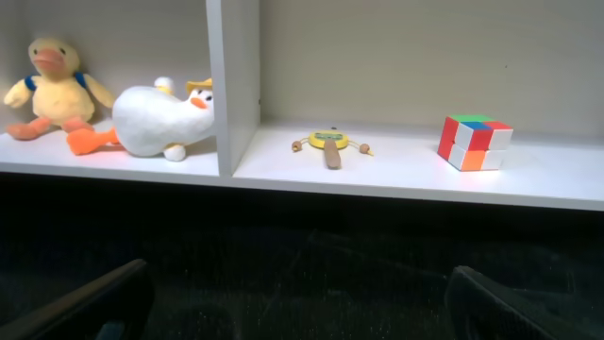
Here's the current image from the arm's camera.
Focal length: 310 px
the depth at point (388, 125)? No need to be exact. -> 0.47 meters
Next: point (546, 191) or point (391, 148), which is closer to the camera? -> point (546, 191)
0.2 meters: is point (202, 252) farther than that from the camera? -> yes
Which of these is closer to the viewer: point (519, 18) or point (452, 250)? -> point (452, 250)
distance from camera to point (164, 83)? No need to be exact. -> 0.35 meters
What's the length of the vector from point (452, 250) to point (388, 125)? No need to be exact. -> 0.21 meters
